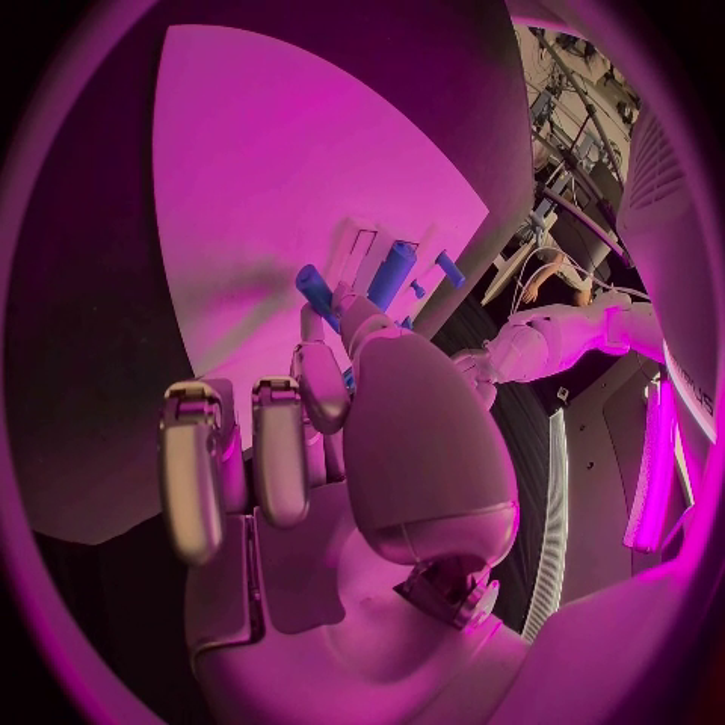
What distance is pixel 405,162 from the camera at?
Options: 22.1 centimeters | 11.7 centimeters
11.7 centimeters

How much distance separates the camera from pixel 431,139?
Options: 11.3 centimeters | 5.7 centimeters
11.3 centimeters

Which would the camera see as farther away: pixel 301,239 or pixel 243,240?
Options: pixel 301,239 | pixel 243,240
pixel 301,239

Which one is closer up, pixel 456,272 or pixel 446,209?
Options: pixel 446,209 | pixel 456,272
pixel 446,209

